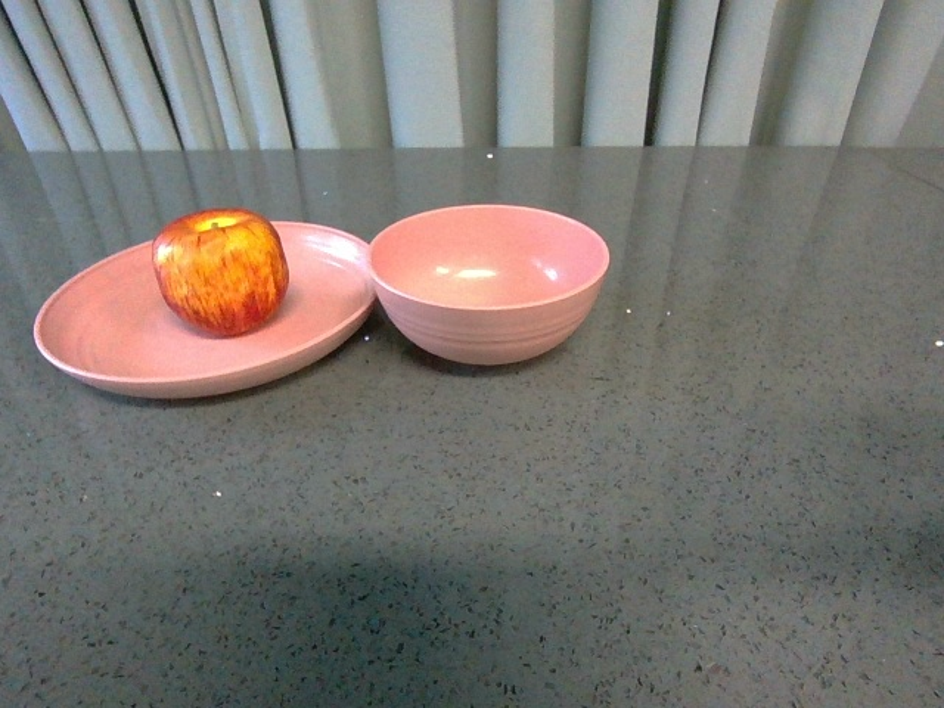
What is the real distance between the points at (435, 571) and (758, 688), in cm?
11.4
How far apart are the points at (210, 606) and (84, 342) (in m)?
0.212
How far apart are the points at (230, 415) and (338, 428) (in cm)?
5.7
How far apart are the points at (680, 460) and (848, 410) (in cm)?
10.2
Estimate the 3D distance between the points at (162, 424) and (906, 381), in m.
0.395
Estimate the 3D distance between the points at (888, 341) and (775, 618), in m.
0.231
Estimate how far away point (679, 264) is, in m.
0.438
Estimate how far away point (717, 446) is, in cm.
27.4
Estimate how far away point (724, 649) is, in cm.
19.4
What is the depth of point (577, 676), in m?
0.187
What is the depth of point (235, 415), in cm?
29.3
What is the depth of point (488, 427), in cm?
28.6
